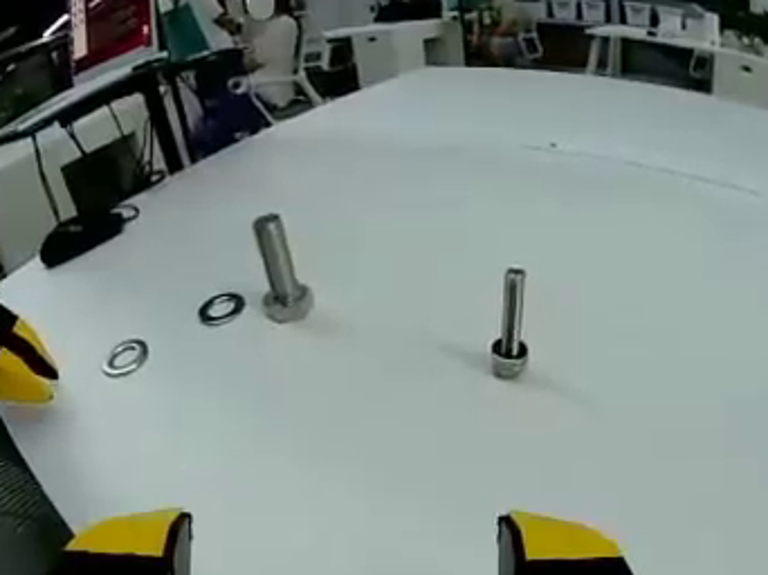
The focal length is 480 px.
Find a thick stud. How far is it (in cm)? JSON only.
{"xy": [284, 266], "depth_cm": 29.9}
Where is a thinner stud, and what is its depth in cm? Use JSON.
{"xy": [508, 324], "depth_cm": 22.3}
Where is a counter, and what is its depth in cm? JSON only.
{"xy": [654, 450], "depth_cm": 17.6}
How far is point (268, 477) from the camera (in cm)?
21.4
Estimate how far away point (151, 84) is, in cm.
82.1
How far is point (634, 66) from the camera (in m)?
3.218
